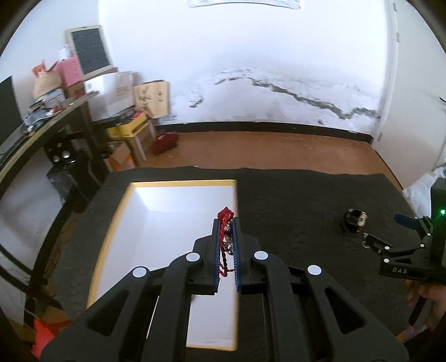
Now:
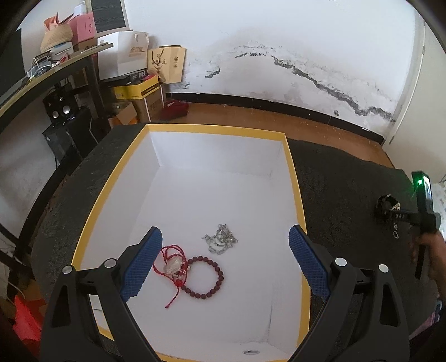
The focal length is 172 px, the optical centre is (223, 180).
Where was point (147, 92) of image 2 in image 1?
[137, 130]
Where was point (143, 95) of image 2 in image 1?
[133, 133]
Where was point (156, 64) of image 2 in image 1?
[143, 100]
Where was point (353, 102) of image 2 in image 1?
[336, 107]
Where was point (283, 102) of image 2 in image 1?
[267, 121]
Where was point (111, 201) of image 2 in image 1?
[114, 242]
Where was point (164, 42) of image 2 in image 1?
[146, 77]
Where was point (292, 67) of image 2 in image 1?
[270, 86]
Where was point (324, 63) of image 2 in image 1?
[300, 75]
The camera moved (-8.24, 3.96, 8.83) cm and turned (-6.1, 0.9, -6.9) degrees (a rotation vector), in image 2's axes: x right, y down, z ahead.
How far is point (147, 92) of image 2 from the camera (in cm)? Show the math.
Match in image 1: (137, 130)
Lens distortion: too large to triangulate
Depth by eye ~ 103.3 cm
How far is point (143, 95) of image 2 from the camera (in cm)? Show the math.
Match in image 1: (133, 133)
Lens distortion: too large to triangulate
Depth by eye ~ 100.4 cm
